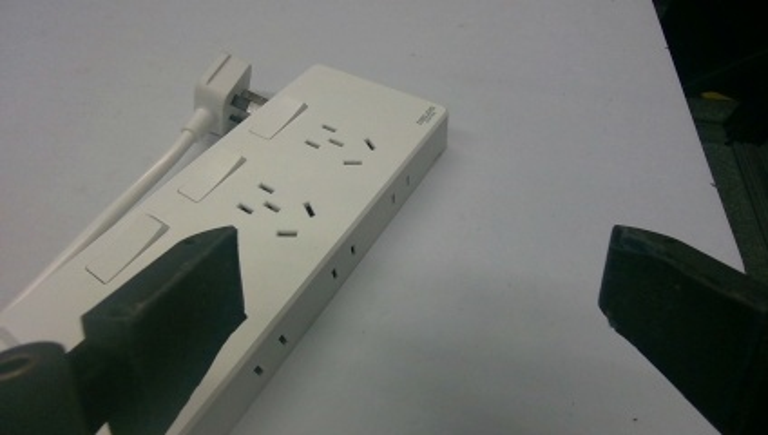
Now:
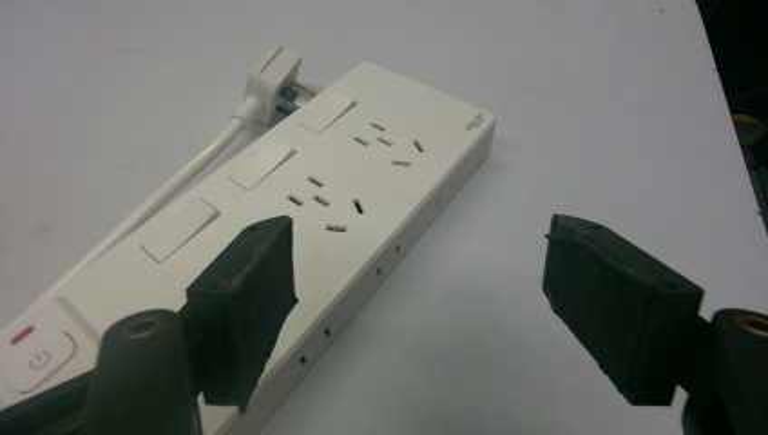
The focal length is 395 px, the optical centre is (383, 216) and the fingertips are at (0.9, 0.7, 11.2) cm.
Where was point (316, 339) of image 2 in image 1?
[269, 349]
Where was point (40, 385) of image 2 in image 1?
out of view
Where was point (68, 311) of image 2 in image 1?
[6, 340]
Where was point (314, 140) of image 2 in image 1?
[264, 146]
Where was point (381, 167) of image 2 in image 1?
[332, 168]
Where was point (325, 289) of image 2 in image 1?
[274, 299]
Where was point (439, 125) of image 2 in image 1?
[390, 122]
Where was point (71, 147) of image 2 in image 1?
[20, 174]
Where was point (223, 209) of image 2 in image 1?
[171, 223]
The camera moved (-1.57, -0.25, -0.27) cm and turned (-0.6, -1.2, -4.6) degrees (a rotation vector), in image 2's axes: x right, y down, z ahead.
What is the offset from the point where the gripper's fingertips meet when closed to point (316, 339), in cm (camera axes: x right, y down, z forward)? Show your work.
In image 1: (269, 349)
Lens distortion: small
Without the rotation = (269, 349) rotated by (0.6, 1.2, 4.6) degrees = (268, 334)
Shift in x = 268 - 316 = -48 px
Pixels from centre = 268 - 383 = -115 px
Depth = (focal length * move right - pixels from centre * move ahead) / shift = (395 * (-1.57) - (-115) * (-0.27)) / (-48) = (-620.15 - 31.05) / (-48) = -651.2 / (-48) = 13.6 cm
Right of the camera = (x - centre x) * depth / focal length = (316 - 383) * 13.6 / 395 = -2.3 cm
Down from the camera = (y - centre y) * depth / focal length = (339 - 216) * 13.6 / 395 = 4.2 cm
From the fingertips = (right, down, depth) - fingertips = (-2.3, 4.2, 13.6) - (0.9, 0.7, 11.2) = (-3.2, 3.5, 2.4) cm
Would the fingertips close on that exact spot? no
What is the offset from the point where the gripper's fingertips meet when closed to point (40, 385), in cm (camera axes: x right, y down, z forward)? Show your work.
In image 1: out of view, so can't triangulate
Estimated depth ≈ 12.1 cm
Right of the camera = (x - centre x) * depth / focal length = (40 - 383) * 12.1 / 395 = -10.5 cm
Down from the camera = (y - centre y) * depth / focal length = (385 - 216) * 12.1 / 395 = 5.2 cm
From the fingertips = (right, down, depth) - fingertips = (-10.5, 5.2, 12.1) - (0.9, 0.7, 11.2) = (-11.4, 4.5, 0.9) cm
Would the fingertips close on that exact spot? no
